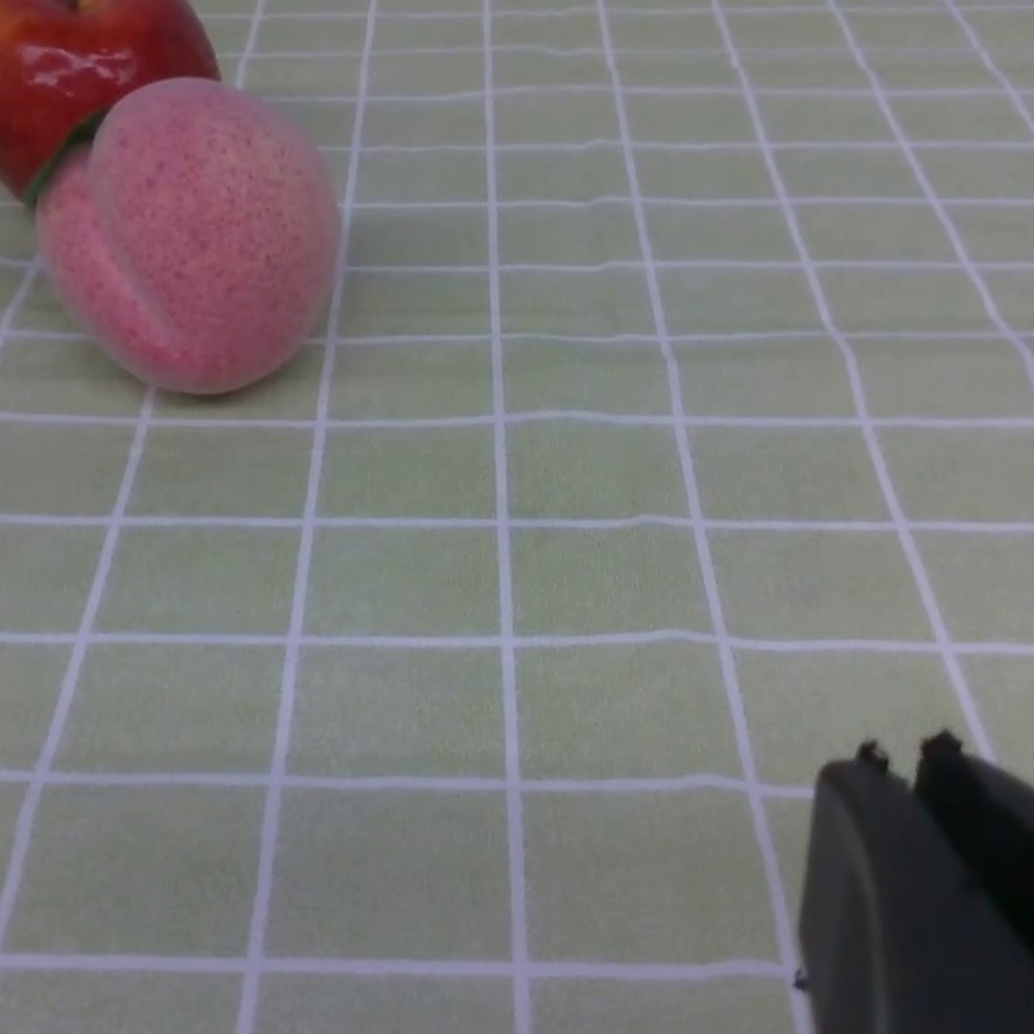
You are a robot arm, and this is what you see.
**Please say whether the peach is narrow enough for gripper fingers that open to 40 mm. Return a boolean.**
False

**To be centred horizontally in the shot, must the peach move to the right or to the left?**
Right.

